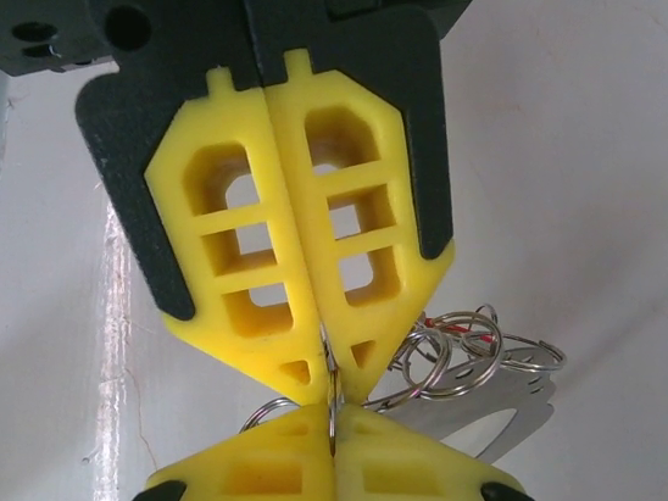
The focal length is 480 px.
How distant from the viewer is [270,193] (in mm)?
73

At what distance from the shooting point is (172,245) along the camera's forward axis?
0.075m

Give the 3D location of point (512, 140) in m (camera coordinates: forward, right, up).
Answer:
(0.263, 0.097, 0.060)

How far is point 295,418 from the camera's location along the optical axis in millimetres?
82

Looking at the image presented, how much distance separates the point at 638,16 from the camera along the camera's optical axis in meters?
0.289

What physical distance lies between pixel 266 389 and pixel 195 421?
3.5 cm

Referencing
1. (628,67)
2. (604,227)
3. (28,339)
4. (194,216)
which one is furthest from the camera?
(628,67)

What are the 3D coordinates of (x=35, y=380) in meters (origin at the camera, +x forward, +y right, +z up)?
(0.219, -0.139, -0.061)

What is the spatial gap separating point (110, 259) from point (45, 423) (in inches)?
3.18

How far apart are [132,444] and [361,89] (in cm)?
20.5

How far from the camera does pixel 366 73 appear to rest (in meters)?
0.071

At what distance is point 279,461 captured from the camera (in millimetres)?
71

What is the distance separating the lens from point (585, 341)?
0.237 metres

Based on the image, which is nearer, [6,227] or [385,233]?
[385,233]

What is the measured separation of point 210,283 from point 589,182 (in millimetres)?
244

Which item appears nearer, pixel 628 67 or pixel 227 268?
pixel 227 268

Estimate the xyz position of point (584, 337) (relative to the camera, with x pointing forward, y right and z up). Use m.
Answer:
(0.237, 0.124, -0.043)

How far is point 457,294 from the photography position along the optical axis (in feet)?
0.786

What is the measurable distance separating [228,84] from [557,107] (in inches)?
9.93

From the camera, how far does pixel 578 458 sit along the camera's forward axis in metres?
0.222

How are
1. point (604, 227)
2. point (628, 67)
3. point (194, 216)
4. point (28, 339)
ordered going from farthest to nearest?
point (628, 67) → point (604, 227) → point (28, 339) → point (194, 216)

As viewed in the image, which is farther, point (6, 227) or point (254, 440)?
point (6, 227)

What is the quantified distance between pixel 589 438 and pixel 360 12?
0.231 meters
